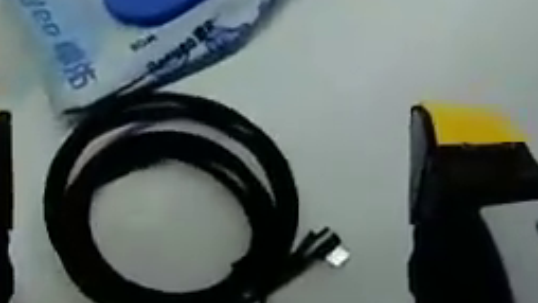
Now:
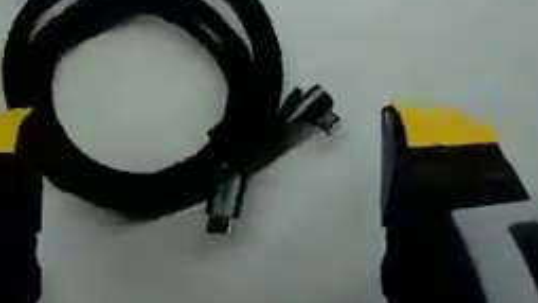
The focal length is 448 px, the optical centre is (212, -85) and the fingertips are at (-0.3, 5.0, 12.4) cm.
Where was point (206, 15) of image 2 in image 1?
[230, 162]
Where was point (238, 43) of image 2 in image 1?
[260, 188]
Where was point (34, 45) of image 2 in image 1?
[73, 188]
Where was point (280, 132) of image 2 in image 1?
[296, 266]
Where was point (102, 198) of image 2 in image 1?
out of view
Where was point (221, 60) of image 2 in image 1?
[244, 202]
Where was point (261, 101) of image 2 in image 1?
[279, 239]
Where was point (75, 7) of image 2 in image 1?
[109, 148]
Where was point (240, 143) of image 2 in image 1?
[261, 278]
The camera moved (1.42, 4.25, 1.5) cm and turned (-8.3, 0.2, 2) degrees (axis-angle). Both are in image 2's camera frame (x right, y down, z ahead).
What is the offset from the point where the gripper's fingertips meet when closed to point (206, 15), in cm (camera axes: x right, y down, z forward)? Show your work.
Match in image 1: (230, 162)
Lens distortion: too large to triangulate
Depth by eye ≈ 17.2 cm
Right of the camera = (x - centre x) × depth / focal length = (206 - 212) × 17.2 / 448 = -0.2 cm
Down from the camera = (y - centre y) × depth / focal length = (15 - (-85)) × 17.2 / 448 = 3.8 cm
From the fingertips = (right, down, depth) - fingertips = (-0.2, 3.8, 17.2) - (-0.3, 5.0, 12.4) = (0.1, -1.2, 4.8) cm
Between the fingers? no
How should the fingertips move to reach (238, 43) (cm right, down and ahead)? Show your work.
Match in image 1: (260, 188)
Lens distortion: too large to triangulate
Depth by eye ≈ 16.2 cm
Right of the camera ≈ 1.0 cm
Down from the camera ≈ 4.8 cm
From the fingertips = (right, down, depth) - fingertips = (1.0, 4.8, 16.2) - (-0.3, 5.0, 12.4) = (1.3, -0.2, 3.8) cm
Between the fingers? no
